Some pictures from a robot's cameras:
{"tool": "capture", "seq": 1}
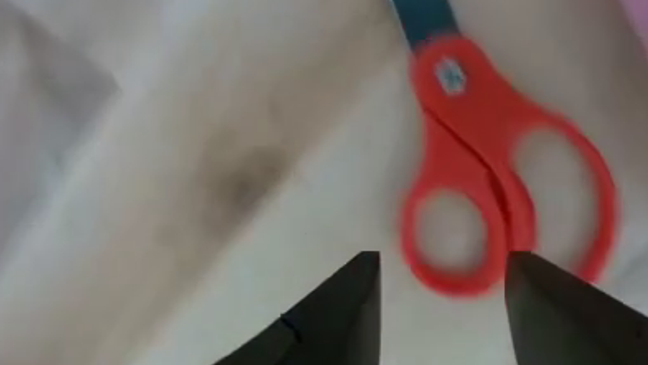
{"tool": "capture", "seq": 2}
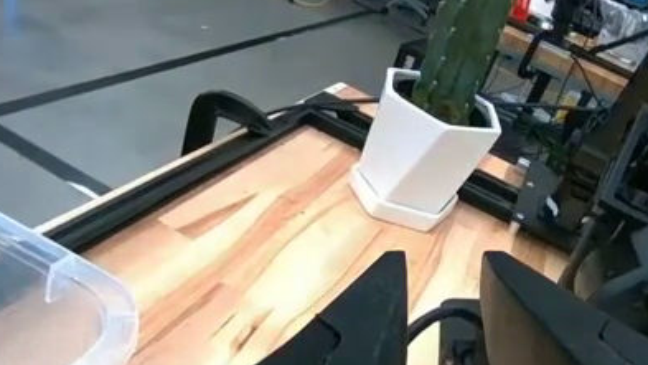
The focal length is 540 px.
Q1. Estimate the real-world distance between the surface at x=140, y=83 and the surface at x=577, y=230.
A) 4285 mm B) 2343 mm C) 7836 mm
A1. B

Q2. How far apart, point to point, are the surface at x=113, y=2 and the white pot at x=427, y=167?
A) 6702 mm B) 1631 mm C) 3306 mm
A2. C

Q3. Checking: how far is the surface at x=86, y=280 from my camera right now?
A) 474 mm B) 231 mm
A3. B

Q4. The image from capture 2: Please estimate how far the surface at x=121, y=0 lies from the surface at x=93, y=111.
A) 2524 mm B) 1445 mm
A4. B

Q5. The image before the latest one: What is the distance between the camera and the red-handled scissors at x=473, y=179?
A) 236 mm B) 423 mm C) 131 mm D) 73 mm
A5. C

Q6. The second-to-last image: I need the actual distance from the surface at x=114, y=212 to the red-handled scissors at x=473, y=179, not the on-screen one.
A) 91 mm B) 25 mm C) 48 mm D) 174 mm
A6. A

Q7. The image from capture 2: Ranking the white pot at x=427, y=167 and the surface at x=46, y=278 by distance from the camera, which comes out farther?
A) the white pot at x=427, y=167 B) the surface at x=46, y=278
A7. A

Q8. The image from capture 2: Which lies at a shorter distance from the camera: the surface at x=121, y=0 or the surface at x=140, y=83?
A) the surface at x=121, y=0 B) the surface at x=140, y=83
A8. B

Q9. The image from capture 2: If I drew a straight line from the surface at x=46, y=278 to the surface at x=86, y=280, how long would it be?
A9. 17 mm

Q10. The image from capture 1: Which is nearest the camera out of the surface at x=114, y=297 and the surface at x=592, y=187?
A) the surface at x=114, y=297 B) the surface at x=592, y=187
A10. B

